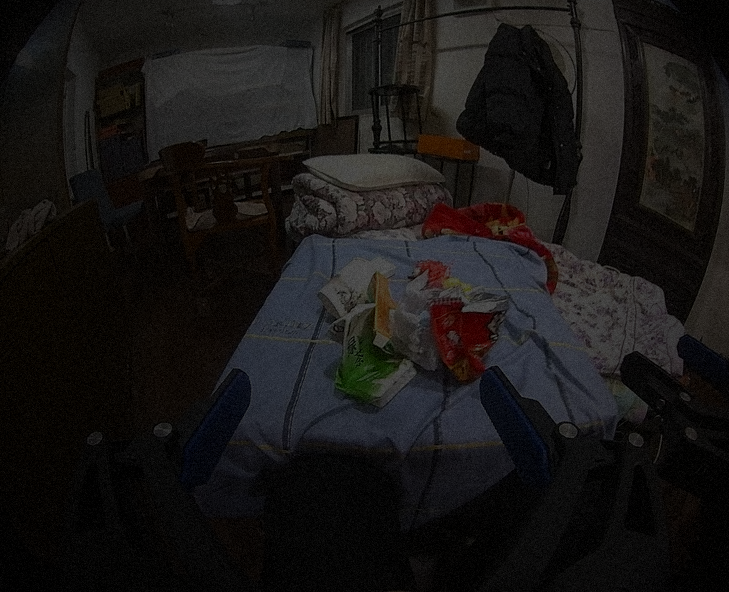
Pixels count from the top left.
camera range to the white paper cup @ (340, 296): 37.4 cm.
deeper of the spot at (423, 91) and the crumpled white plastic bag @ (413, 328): The spot at (423, 91).
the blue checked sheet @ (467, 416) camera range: 25.0 cm.
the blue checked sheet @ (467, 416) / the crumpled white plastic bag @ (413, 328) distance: 10.8 cm.
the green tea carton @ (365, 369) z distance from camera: 29.7 cm.
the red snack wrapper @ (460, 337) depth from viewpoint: 28.7 cm.
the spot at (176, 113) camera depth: 194.7 cm.
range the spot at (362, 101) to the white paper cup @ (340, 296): 281.4 cm.
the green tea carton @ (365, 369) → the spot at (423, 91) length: 211.6 cm.
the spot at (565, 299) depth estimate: 77.6 cm.
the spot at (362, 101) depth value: 240.4 cm.
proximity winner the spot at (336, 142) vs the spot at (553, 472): The spot at (553, 472).
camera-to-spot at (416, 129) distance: 182.1 cm.
